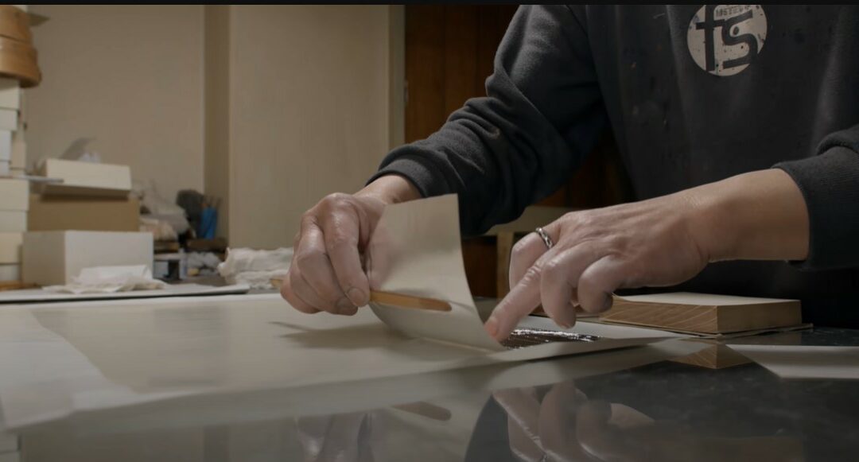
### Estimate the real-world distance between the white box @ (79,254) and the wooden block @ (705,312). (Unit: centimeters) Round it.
105 centimeters or so.

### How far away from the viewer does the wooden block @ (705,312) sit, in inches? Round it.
I'd say 33 inches.

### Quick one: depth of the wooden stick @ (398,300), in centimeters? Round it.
Approximately 78 centimeters.

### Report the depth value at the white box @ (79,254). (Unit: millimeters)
Estimated at 1516 millimeters.

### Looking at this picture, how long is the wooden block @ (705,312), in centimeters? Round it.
Somewhere around 18 centimeters.

